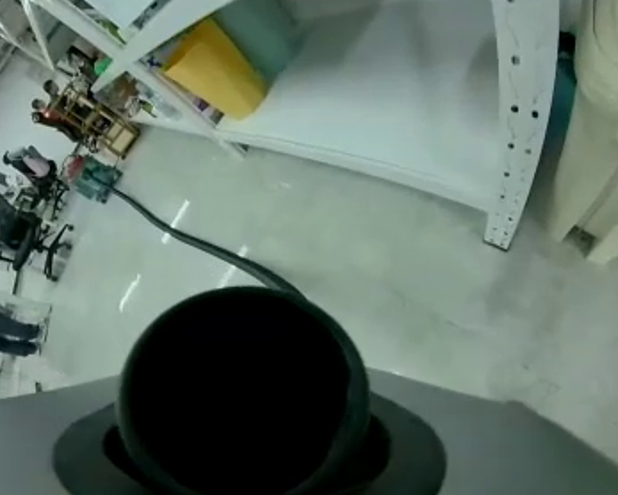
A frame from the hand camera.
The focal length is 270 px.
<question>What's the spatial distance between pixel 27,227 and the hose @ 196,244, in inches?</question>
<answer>101.7</answer>
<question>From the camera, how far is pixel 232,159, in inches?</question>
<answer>43.7</answer>
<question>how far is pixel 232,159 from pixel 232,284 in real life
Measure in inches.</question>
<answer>22.6</answer>
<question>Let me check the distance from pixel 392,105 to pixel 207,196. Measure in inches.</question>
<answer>33.2</answer>
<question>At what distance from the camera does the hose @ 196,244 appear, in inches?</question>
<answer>39.3</answer>
